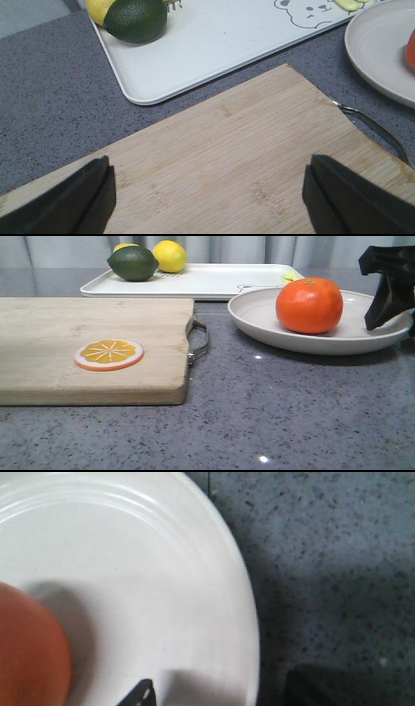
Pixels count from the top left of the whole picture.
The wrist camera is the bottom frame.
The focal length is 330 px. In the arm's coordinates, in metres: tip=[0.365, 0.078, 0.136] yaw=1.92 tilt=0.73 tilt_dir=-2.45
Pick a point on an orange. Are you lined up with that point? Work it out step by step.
Orange: at (27, 691)
Going straight down, the gripper lands at: (223, 700)
Gap right in the image ≈ -0.055 m
Gap up in the image ≈ 0.004 m
Image right, in the arm's axes = (cos(yaw), sin(yaw)) = (cos(1.92), sin(1.92)) = (-0.342, 0.940)
Image up, in the arm's axes = (-sin(yaw), cos(yaw)) = (-0.940, -0.342)
Move = gap right × image right + gap up × image up = -0.055 × (-0.342, 0.940) + 0.004 × (-0.940, -0.342) = (0.015, -0.053) m
Target = tip + move = (0.365, 0.078) + (0.015, -0.053) = (0.380, 0.025) m
Length of the move = √(0.015² + (-0.053)²) = 0.055 m
Lined up (within 0.02 m)? 0.055 ≥ 0.02, so no
